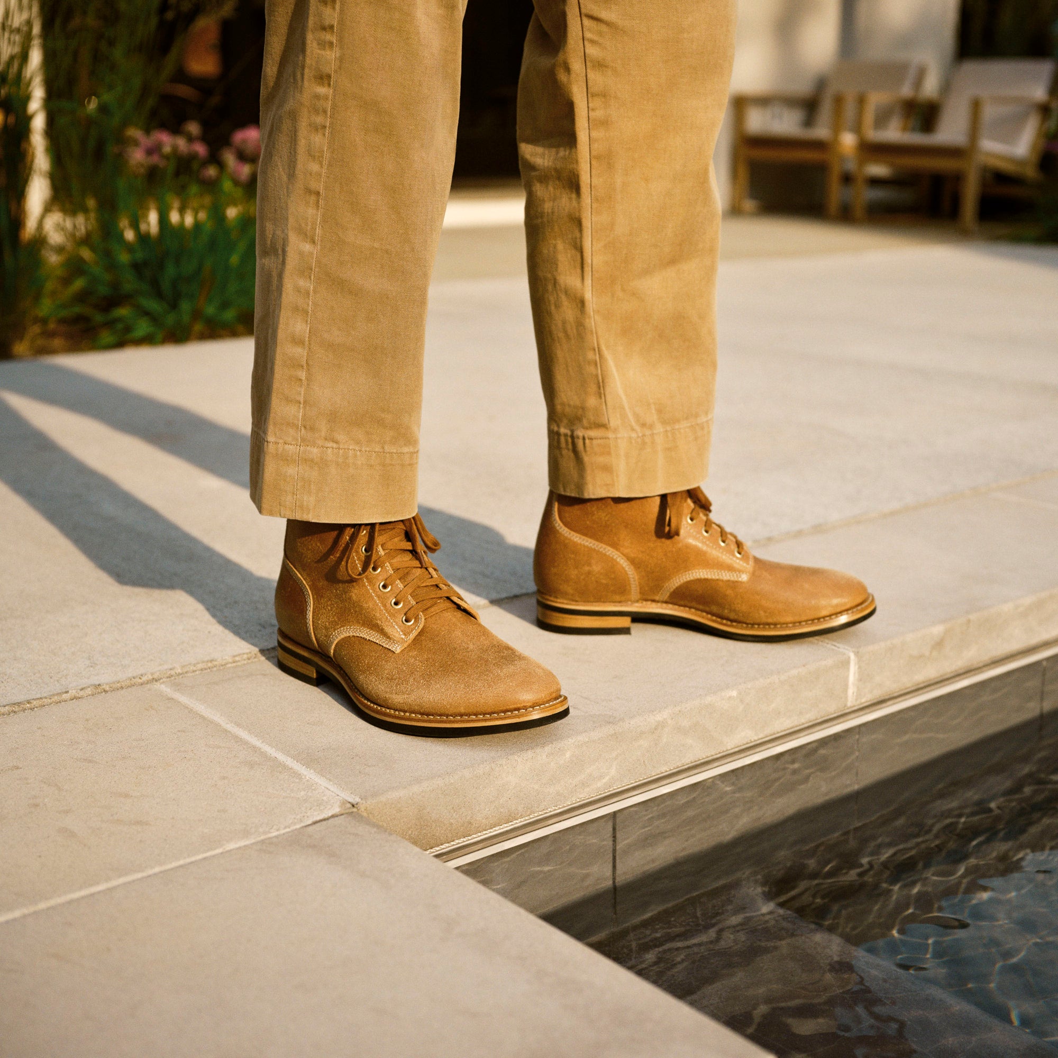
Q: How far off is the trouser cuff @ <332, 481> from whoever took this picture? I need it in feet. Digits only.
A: 5.1
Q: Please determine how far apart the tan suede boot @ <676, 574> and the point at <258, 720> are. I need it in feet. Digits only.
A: 1.3
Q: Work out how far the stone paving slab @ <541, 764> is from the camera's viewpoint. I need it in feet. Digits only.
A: 5.0
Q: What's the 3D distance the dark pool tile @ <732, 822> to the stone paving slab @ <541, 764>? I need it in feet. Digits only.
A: 0.7
